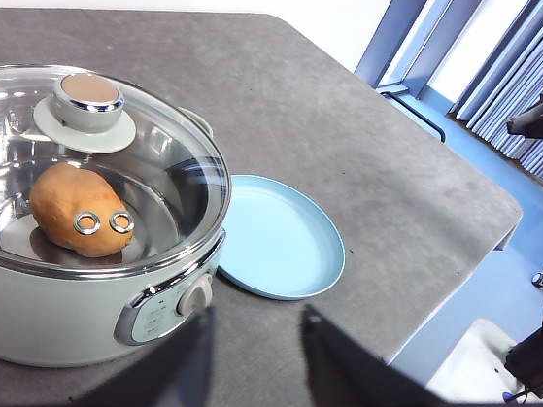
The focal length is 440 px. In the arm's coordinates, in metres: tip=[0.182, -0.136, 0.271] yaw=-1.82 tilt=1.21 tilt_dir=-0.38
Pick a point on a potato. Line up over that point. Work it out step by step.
Potato: at (78, 210)
Where the gripper would land: below the image
Error right in the image ≈ -0.098 m
Error up in the image ≈ 0.196 m
Image right, in the arm's axes = (cos(yaw), sin(yaw)) = (cos(-1.82), sin(-1.82)) = (-0.247, -0.969)
Image up, in the arm's axes = (-sin(yaw), cos(yaw)) = (0.969, -0.247)
Move = error right · image right + error up · image up = -0.098 · (-0.247, -0.969) + 0.196 · (0.969, -0.247) = (0.214, 0.047) m
Target = tip + move = (0.182, -0.136) + (0.214, 0.047) = (0.396, -0.089) m
Length of the move = √(0.214² + 0.047²) = 0.219 m
Lined up already (within 0.02 m)? 0.219 ≥ 0.02, so no
